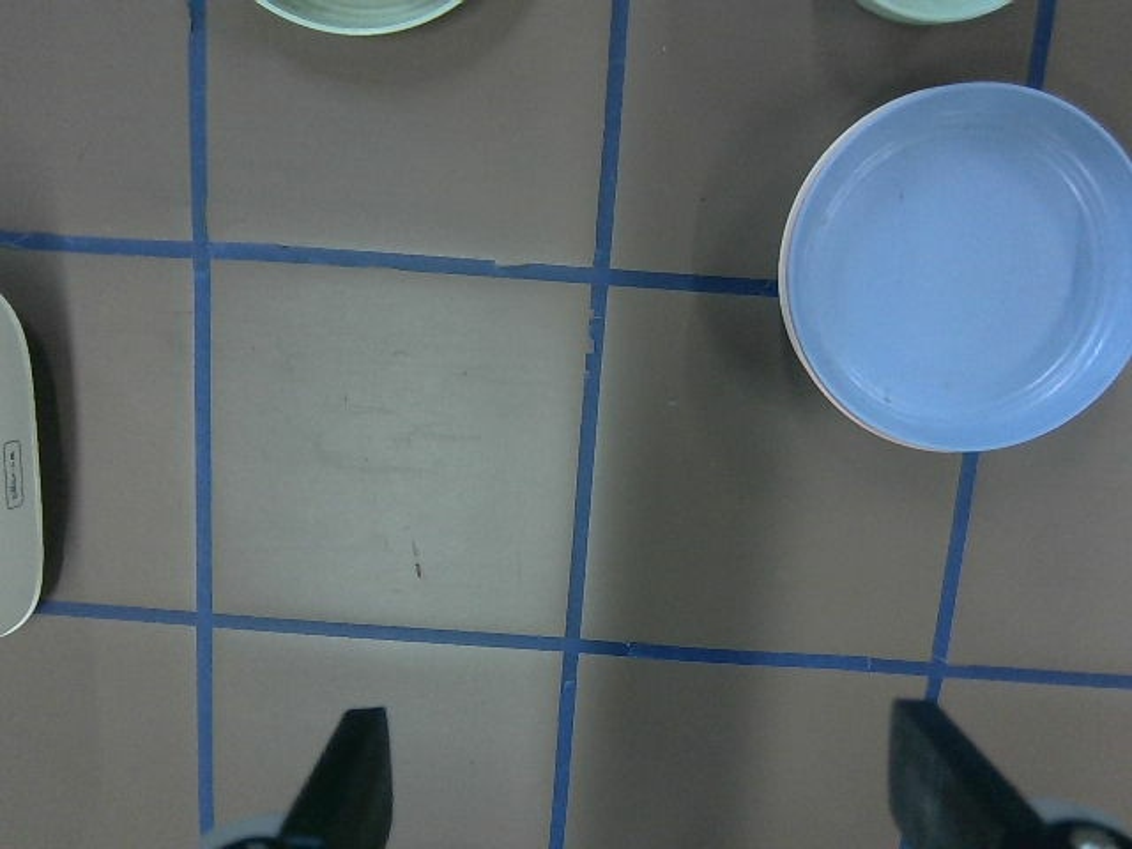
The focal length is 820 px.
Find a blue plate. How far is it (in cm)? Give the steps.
Location: (957, 260)
Opposite edges: (956, 85), (956, 450)
Apparent size = 450 - 85 = 365 px
Physical size ~ 20.4 cm
Depth = focal length * physical size / apparent size = 820 * 20.4 / 365 = 45.8 cm
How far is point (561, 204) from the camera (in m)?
0.494
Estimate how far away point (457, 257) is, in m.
0.500
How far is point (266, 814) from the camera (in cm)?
57.0
